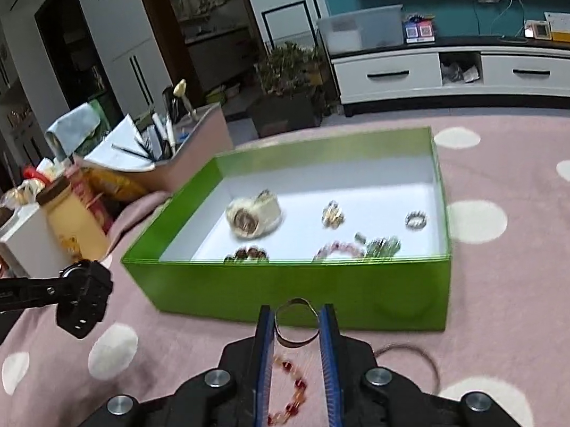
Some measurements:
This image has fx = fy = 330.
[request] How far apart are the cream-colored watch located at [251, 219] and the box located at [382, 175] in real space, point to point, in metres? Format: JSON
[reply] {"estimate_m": 0.158}
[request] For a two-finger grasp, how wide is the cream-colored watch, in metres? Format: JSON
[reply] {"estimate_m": 0.059}
